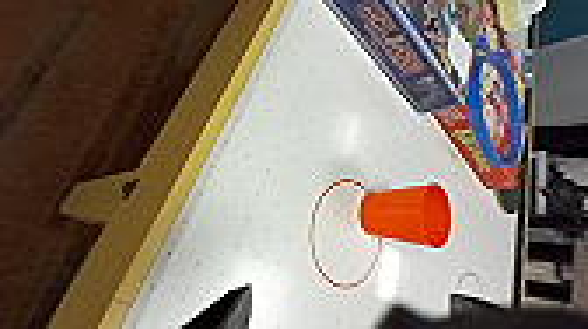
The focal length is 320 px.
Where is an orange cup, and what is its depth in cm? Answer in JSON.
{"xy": [404, 215], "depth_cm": 33.7}
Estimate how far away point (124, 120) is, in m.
0.922
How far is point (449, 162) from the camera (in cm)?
56.3
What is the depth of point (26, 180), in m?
0.776
